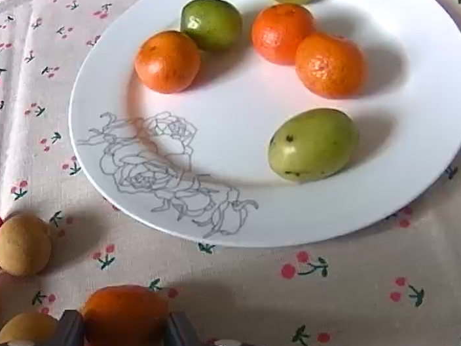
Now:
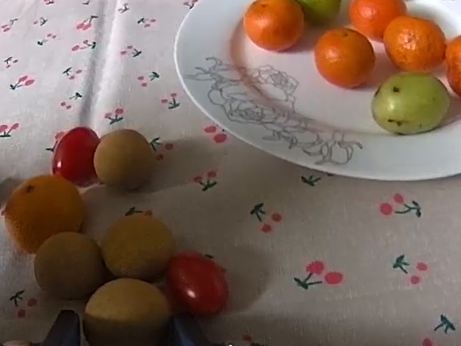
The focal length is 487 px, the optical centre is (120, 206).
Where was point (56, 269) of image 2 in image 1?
out of view
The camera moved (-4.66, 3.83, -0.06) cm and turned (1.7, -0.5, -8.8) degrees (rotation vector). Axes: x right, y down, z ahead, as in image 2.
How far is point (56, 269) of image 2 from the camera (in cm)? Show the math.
In image 1: out of view, so can't triangulate
Depth by eye: about 17.9 cm
